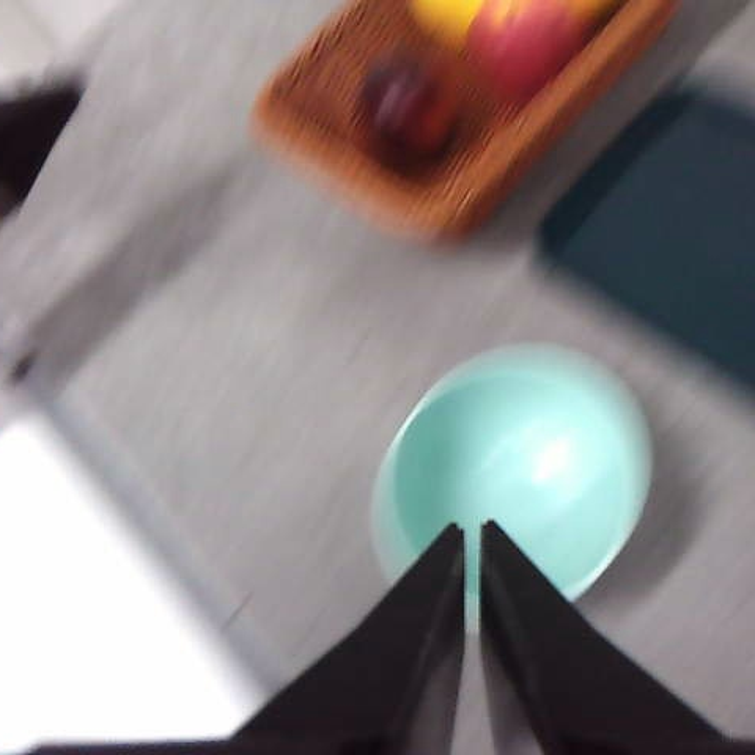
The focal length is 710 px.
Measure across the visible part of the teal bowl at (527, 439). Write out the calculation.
Physical size ≈ 11.4 cm
Opposite edges: (407, 420), (621, 547)
Apparent size = √((621 − 407)² + (547 − 420)²) = 249 px
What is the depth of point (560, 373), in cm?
33.7
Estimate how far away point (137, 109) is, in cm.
62.0
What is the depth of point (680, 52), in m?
0.49
